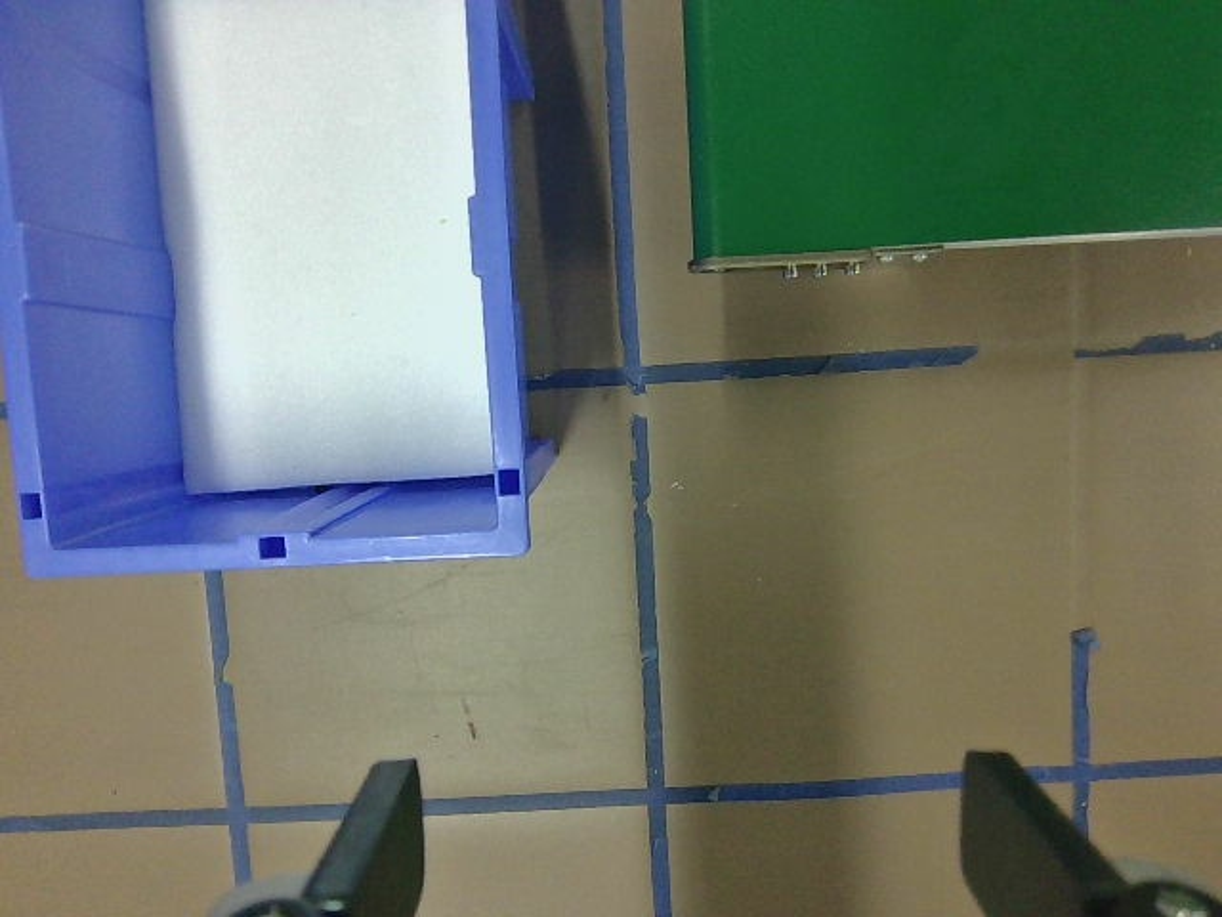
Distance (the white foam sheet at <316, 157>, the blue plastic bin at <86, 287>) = 12.2cm
